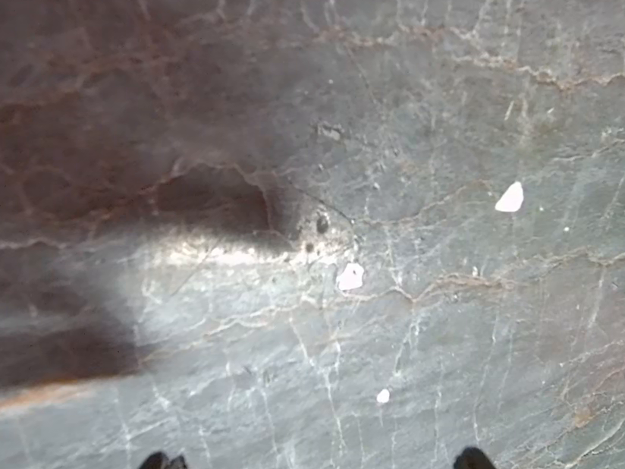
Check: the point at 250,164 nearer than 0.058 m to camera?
nope
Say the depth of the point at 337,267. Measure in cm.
12.2 cm
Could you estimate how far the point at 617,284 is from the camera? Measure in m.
0.176 m
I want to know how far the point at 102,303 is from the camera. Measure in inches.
4.0 in
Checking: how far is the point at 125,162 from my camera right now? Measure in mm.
91 mm
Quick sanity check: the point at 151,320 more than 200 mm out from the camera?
nope
